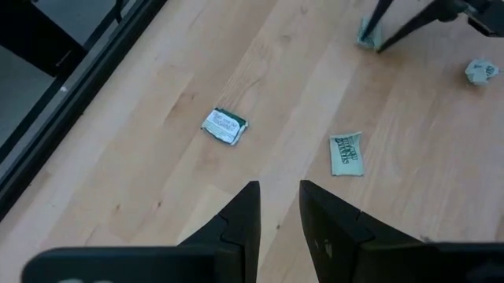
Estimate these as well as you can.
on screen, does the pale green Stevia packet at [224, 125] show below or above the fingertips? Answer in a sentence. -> The pale green Stevia packet at [224, 125] appears above the fingertips in the photo.
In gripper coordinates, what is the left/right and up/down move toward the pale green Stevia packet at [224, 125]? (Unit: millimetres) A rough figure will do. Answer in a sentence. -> It's 47 millimetres left and 30 millimetres down in the gripper's frame.
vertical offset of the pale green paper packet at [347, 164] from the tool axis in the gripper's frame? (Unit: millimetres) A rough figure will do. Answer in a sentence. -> The up/down move of the end effector in its own frame that lines it up with the pale green paper packet at [347, 164] is 64 millimetres down.
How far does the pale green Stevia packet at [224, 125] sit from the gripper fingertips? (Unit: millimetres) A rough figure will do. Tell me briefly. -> Estimated at 214 millimetres.
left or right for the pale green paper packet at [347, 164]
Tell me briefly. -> The pale green paper packet at [347, 164]? right.
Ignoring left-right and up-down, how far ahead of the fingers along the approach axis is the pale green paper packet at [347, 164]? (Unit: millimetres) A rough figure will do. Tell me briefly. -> 165 millimetres ahead.
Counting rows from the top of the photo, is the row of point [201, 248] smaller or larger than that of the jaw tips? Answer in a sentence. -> The row number is larger for point [201, 248].
